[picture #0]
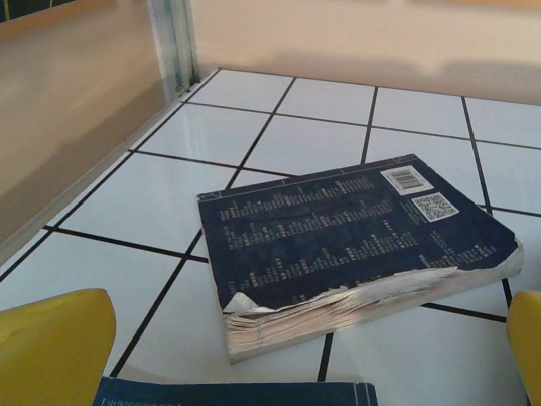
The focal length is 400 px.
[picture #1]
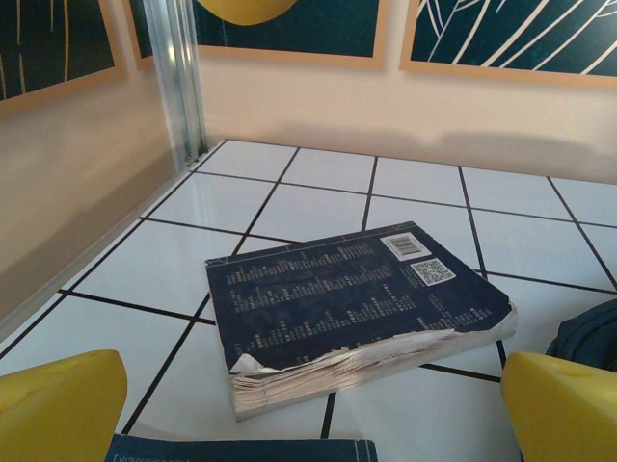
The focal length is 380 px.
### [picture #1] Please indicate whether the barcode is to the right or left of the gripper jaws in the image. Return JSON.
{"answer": "right"}

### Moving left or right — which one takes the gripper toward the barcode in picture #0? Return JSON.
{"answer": "right"}

